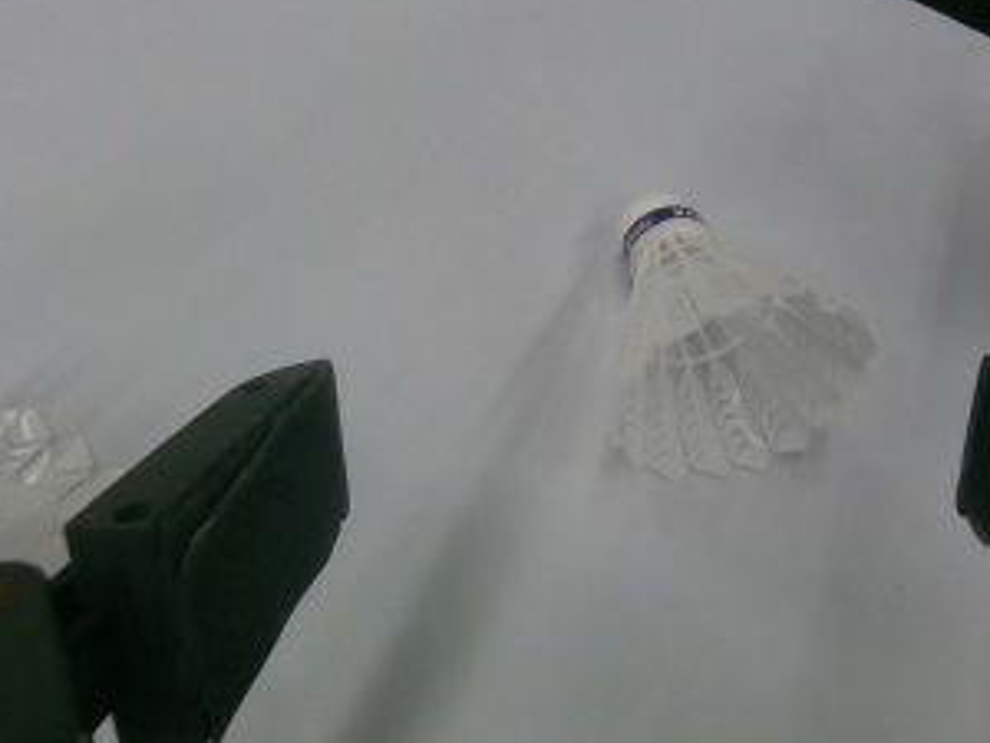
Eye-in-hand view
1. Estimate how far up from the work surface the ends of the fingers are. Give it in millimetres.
70 millimeters
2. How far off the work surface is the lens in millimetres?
167 millimeters
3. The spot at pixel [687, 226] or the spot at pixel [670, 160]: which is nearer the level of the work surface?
the spot at pixel [670, 160]
